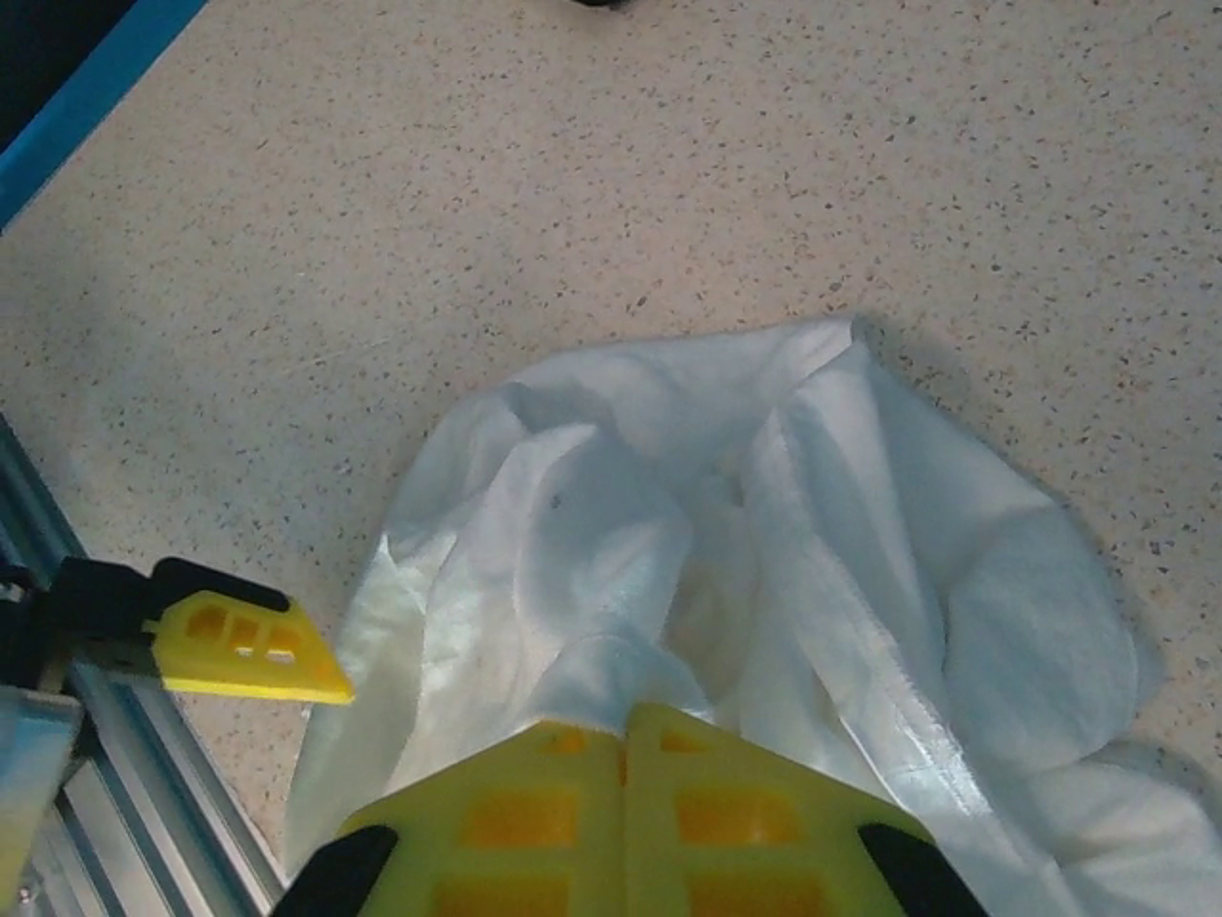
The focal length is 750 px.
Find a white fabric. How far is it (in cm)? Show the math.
Pixel: (736, 530)
Edge pixels: (366, 579), (1128, 633)
Apparent span = sqrt((1128 - 366)^2 + (633 - 579)^2) = 764 px
Real span ≈ 26.9 cm
Distance from the camera = focal length * real span / apparent span = 750 * 26.9 / 764 = 26.4 cm
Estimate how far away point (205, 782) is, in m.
0.349
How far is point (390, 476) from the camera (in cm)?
35.8
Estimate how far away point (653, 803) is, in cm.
6.7
